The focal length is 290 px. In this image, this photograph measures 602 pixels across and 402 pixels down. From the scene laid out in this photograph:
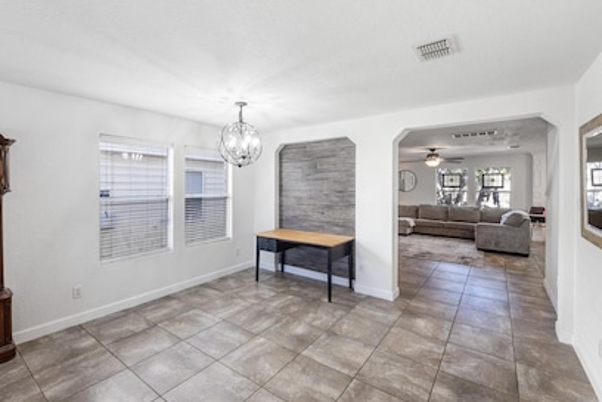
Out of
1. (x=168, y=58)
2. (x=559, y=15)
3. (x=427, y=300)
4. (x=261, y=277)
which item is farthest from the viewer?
(x=261, y=277)

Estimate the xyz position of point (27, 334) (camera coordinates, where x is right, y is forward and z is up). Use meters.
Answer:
(-2.65, 2.72, -1.27)

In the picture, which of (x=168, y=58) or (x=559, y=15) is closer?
(x=559, y=15)

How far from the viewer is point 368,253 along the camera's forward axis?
420 cm

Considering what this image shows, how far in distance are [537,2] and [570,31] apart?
54cm

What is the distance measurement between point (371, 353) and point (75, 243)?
3185mm

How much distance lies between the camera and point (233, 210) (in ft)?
16.2

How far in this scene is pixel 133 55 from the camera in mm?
2020

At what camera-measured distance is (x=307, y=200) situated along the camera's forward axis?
486cm

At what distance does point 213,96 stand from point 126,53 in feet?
3.45

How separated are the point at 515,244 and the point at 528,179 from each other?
458 centimetres

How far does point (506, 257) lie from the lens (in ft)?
20.7

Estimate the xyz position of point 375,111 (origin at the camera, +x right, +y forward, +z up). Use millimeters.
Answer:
(930, 3819, 1166)

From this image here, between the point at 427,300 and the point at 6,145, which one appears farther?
the point at 427,300

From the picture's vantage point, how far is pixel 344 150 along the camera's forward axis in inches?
174

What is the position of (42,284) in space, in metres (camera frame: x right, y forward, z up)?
(-2.60, 2.81, -0.82)

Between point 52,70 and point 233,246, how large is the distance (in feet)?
11.1

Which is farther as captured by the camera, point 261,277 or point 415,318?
point 261,277

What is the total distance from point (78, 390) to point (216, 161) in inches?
129

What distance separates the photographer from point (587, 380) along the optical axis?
2464mm

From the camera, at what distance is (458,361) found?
2673mm

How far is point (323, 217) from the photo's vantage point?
470cm

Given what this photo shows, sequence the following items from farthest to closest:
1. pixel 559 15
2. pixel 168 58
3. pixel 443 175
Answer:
pixel 443 175
pixel 168 58
pixel 559 15
